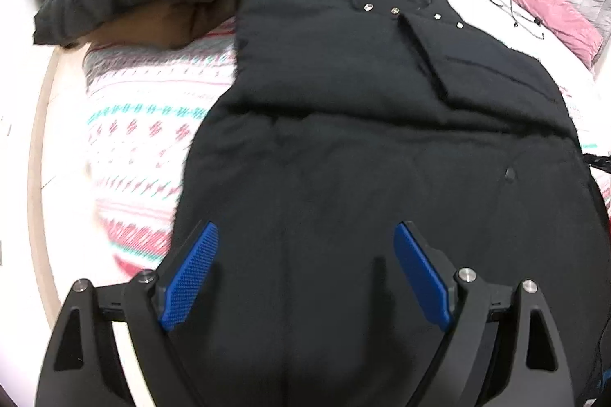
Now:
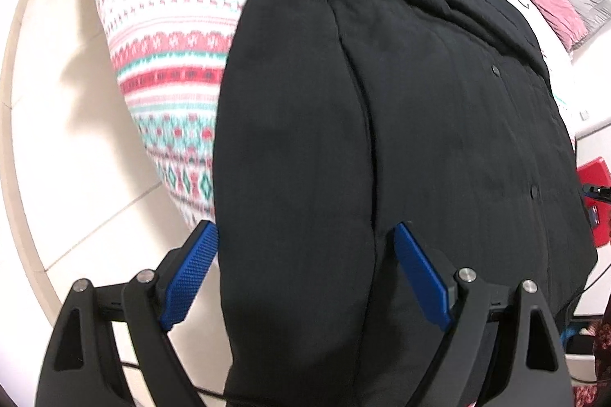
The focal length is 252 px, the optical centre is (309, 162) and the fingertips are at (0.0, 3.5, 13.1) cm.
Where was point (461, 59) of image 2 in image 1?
[460, 194]
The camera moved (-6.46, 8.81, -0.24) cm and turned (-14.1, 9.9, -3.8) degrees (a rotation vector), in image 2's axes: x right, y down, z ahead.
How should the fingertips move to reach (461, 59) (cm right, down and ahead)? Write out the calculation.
Same point in image 1: (460, 194)
Lens distortion: too large to triangulate
Depth by eye ≈ 20.1 cm
Right of the camera ≈ 15.2 cm
Down from the camera ≈ -10.2 cm
Offset = (right, down, depth) − fingertips = (15.2, -10.2, 20.1) − (0.0, 3.5, 13.1) = (15.2, -13.7, 7.0) cm
Is that point where the fingertips would close? no
